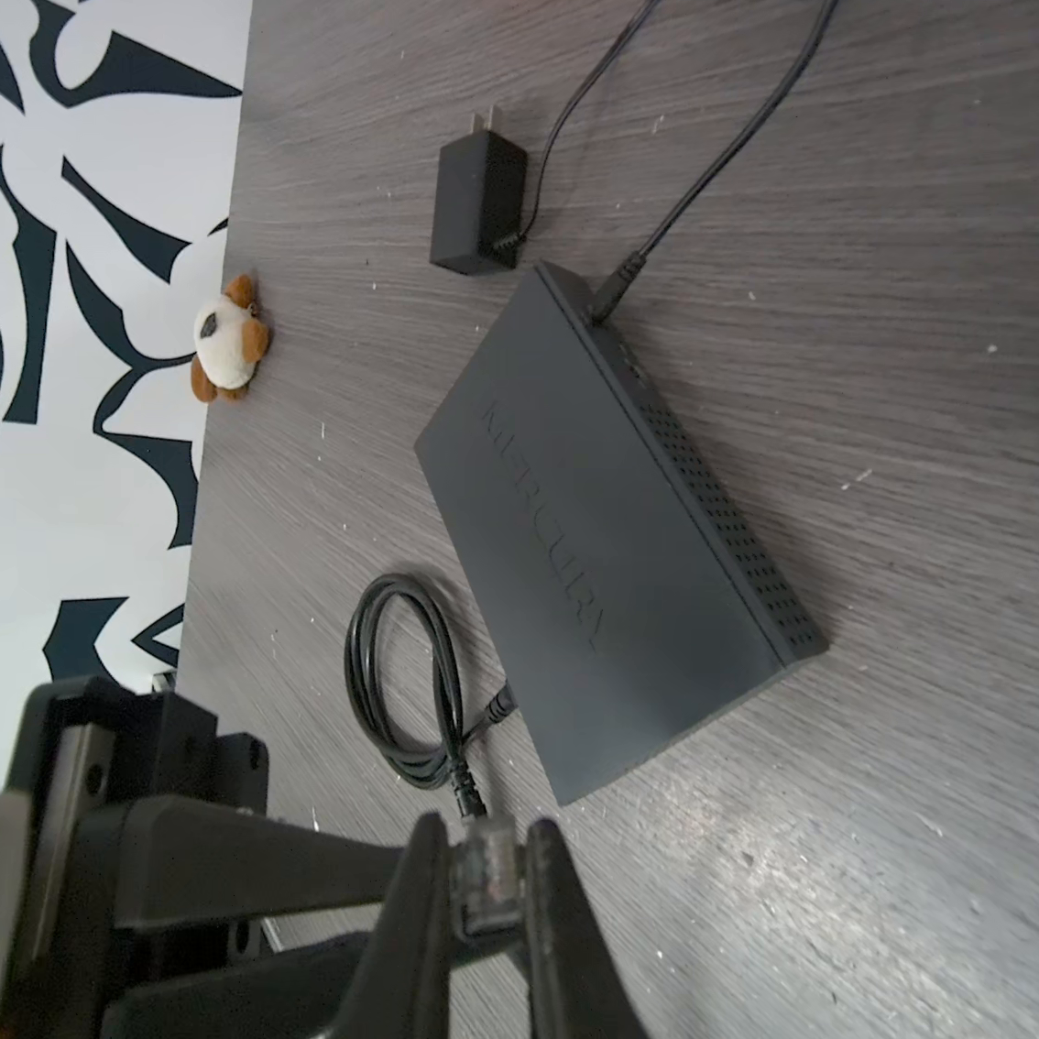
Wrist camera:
How does the switch compare with the plug in distance from the camera? Answer farther or closer. Farther
The switch remains still. In the picture, must the plug travel down or up to get to it? Up
